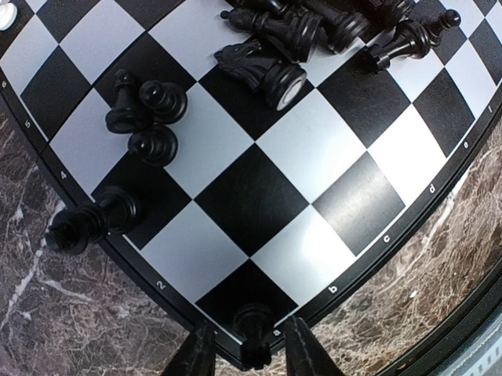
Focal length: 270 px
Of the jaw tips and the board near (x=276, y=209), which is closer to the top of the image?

the board near (x=276, y=209)

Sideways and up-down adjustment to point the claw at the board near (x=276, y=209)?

right 0.4 in; up 1.5 in

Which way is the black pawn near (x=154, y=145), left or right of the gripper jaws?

left

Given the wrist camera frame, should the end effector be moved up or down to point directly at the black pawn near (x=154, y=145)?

up

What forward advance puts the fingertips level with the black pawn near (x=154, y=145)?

0.6 in

